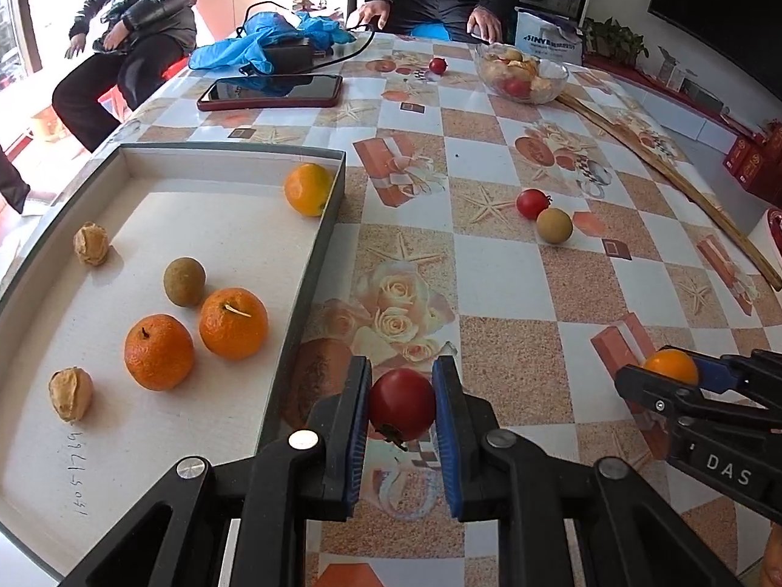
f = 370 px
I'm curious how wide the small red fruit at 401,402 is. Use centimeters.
Around 2.1 centimeters, I'd say.

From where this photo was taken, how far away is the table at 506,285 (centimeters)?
Close to 22.9 centimeters.

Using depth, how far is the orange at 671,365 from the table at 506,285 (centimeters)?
My estimate is 11.4 centimeters.

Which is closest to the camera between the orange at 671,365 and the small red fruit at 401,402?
The small red fruit is closer to the camera.

